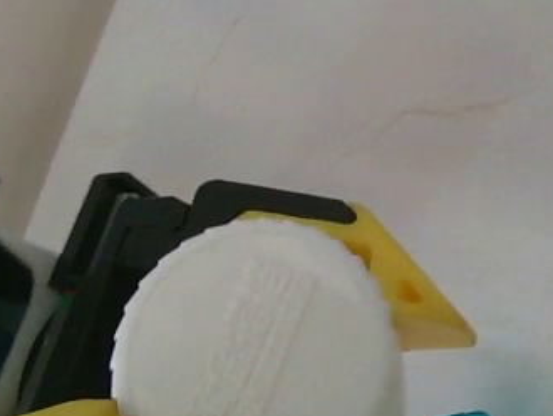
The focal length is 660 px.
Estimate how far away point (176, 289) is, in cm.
9.5
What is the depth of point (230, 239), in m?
0.098
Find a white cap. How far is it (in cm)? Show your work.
Position in the image: (258, 393)
Edge pixels: (113, 367), (401, 367)
Apparent size = 401 - 113 = 288 px
Actual size: about 4.0 cm
Depth = focal length * actual size / apparent size = 660 * 4.0 / 288 = 9.2 cm
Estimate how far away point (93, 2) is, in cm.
76.0
